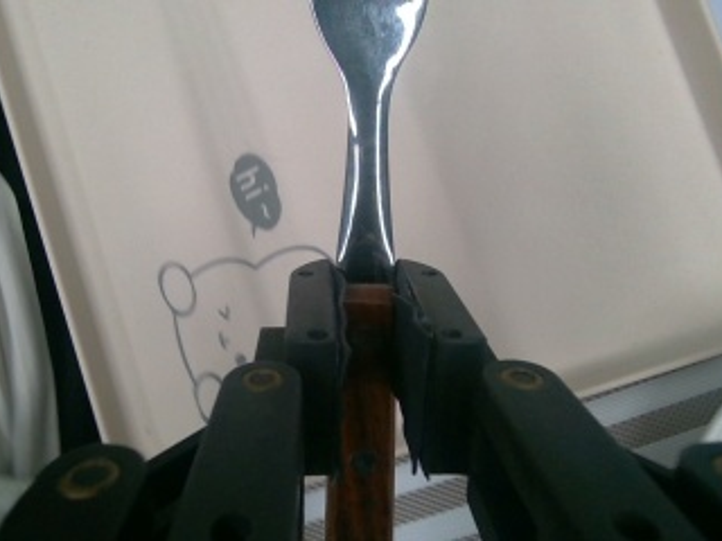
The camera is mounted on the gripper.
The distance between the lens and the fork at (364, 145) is 8.8 centimetres.
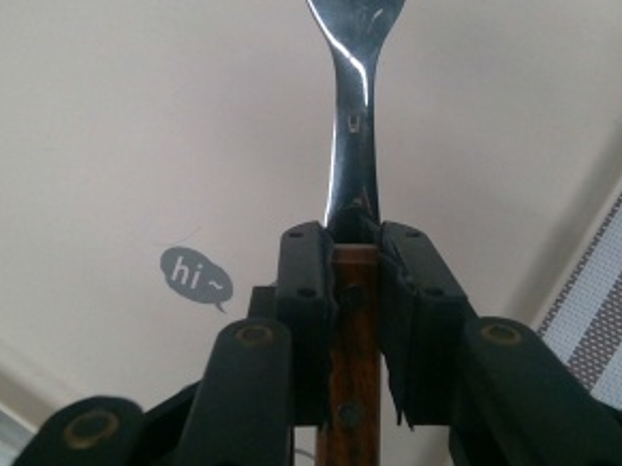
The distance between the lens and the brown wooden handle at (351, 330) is 8.6 centimetres.
